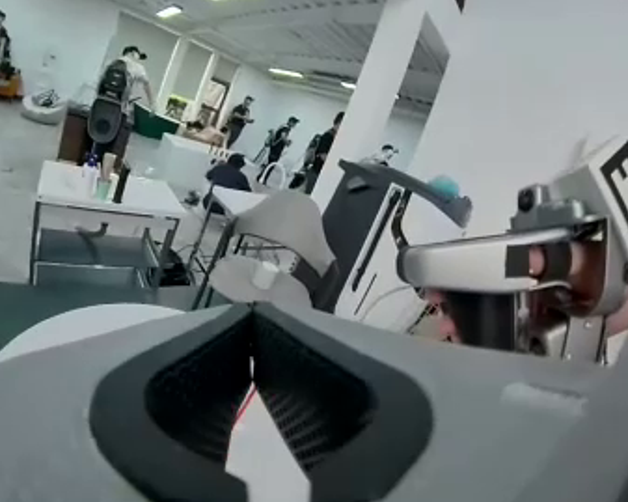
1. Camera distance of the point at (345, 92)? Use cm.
453.2 cm
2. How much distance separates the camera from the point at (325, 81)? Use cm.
448.4 cm
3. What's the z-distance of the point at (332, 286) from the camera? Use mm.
1179 mm
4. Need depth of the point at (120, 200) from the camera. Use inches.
41.9 in
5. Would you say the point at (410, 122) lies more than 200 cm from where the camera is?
yes
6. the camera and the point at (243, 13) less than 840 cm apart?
yes
